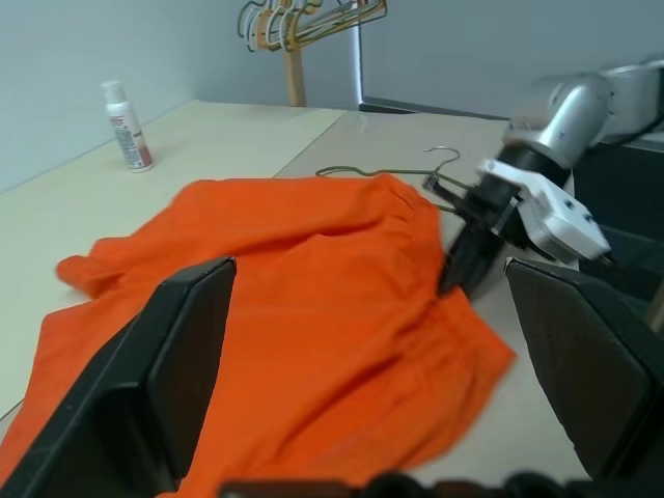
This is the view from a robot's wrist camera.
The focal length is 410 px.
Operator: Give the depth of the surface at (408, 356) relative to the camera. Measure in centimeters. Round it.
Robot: Approximately 29 cm.
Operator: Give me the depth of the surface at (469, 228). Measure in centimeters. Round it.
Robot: 32 cm or so.
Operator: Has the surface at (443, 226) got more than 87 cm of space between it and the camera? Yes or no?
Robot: No
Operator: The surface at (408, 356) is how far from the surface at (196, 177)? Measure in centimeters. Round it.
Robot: They're about 43 cm apart.
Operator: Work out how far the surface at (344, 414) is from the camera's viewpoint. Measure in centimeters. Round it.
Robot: Close to 26 cm.
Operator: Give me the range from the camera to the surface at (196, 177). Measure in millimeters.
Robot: 594 mm, roughly.
